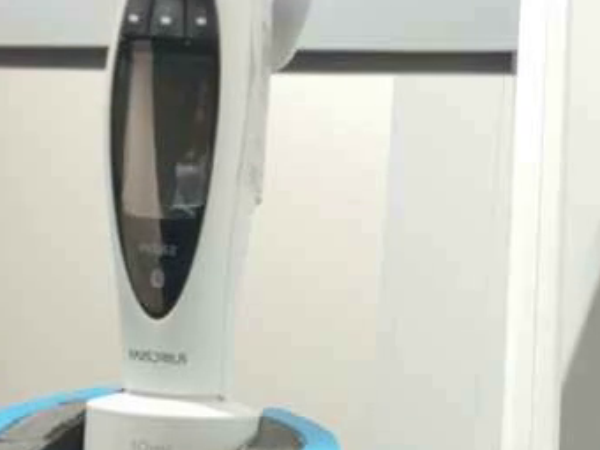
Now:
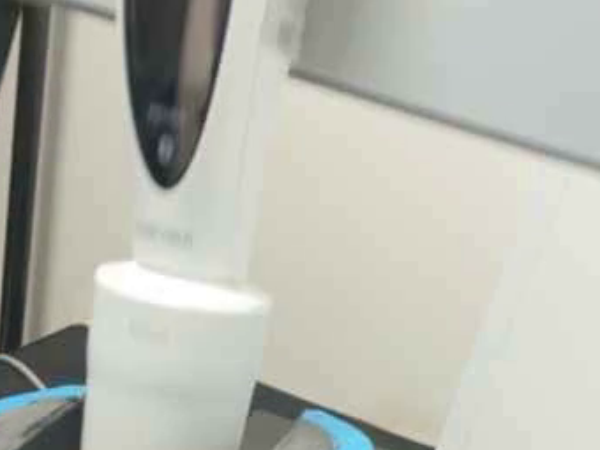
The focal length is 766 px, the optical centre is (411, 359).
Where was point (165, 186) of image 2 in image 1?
moved
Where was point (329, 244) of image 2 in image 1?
[243, 390]
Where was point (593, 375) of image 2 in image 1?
[454, 310]
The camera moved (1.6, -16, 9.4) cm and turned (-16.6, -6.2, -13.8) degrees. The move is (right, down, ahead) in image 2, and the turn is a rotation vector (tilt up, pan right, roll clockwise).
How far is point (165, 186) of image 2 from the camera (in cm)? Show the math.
In image 1: it moved, so can't triangulate
Depth by eye ≈ 11.4 cm
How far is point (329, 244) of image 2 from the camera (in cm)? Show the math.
In image 1: (243, 390)
Lens distortion: small
Corrected for the turn = (243, 390) rotated by (16.6, 6.2, 13.8) degrees = (348, 135)
Disparity in y = 135 - 244 = -109 px
Pixels from centre = 135 - 359 = -224 px
Depth = (focal length * move down - pixels from centre * move ahead) / disparity = (766 * (-16) - (-224) * 9.4) / (-109) = (-12256 - (-2105.6)) / (-109) = -10150.4 / (-109) = 93.1 cm
